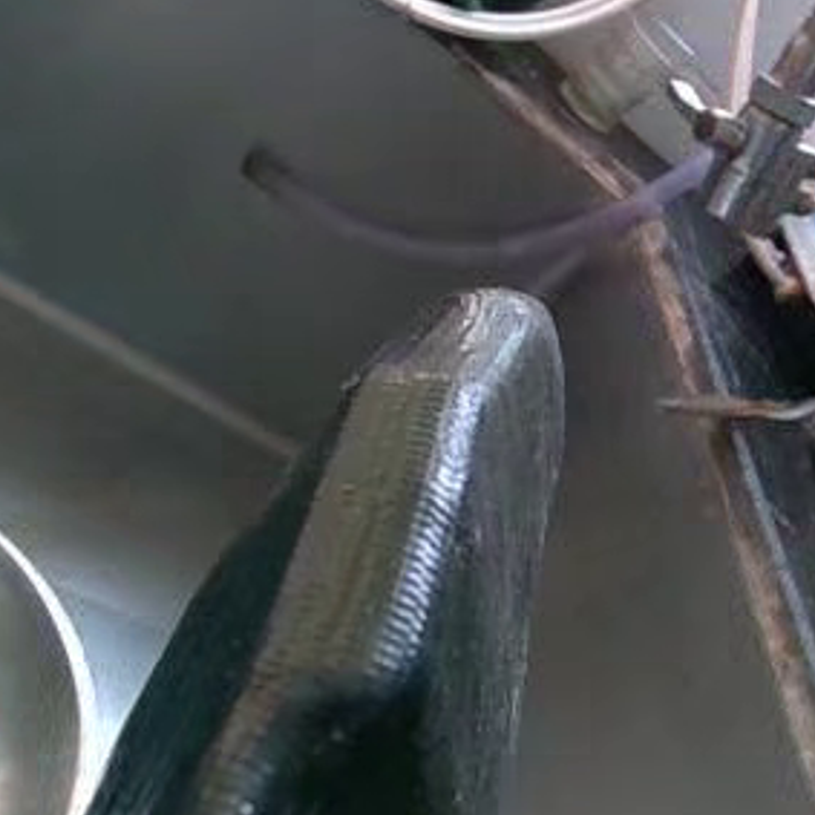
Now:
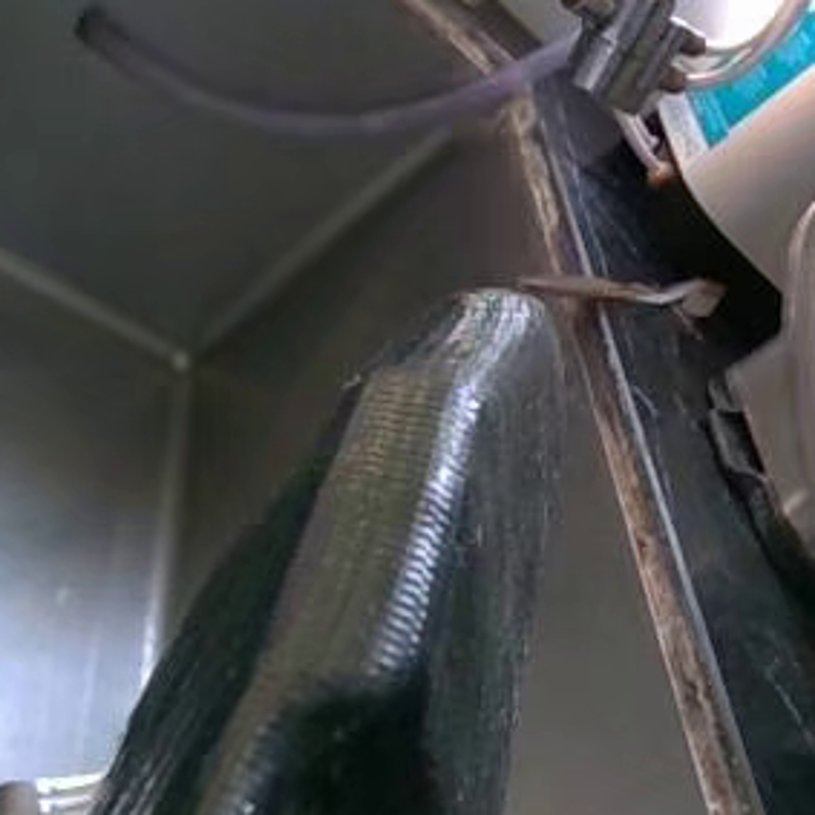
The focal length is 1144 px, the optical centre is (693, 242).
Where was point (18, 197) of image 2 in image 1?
[189, 324]
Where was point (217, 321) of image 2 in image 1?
hidden
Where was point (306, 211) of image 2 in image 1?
hidden
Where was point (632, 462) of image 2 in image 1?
[772, 582]
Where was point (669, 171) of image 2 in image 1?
[795, 286]
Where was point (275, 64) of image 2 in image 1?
[422, 196]
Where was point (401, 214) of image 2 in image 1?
hidden
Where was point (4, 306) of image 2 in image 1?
[174, 427]
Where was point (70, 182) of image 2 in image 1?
[235, 310]
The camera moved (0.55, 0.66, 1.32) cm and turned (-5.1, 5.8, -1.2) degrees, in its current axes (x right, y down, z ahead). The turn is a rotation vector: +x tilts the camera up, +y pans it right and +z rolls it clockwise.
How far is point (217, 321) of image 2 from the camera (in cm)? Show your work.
Same point in image 1: hidden, so can't triangulate
Depth by eye ~ 55.7 cm
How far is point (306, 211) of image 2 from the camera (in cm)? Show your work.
Same point in image 1: hidden, so can't triangulate
Depth by eye ~ 53.6 cm
